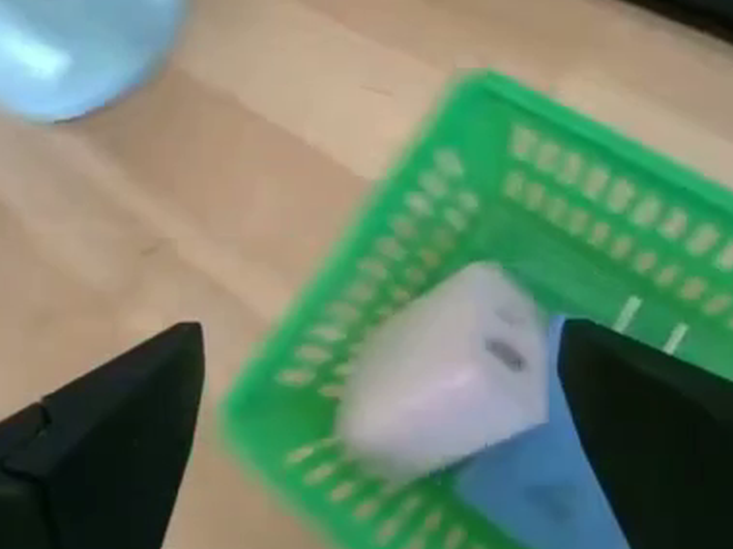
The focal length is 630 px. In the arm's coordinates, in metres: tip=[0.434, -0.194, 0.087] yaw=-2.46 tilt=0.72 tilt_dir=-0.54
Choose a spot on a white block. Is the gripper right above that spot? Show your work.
White block: pixel (459, 368)
Going straight down, the gripper lands at: (426, 375)
Error right in the image ≈ 0.008 m
Error up in the image ≈ 0.002 m
Image right, in the arm's axes = (cos(yaw), sin(yaw)) = (cos(-2.46), sin(-2.46)) = (-0.777, -0.630)
Image up, in the arm's axes = (-sin(yaw), cos(yaw)) = (0.630, -0.777)
Move = error right × image right + error up × image up = 0.008 × (-0.777, -0.630) + 0.002 × (0.630, -0.777) = (-0.005, -0.007) m
New position = tip + move = (0.434, -0.194) + (-0.005, -0.007) = (0.429, -0.201) m
Length of the move = √((-0.005)² + (-0.007)²) = 0.009 m
Lined up (within 0.02 m)? 0.009 < 0.02, so yes
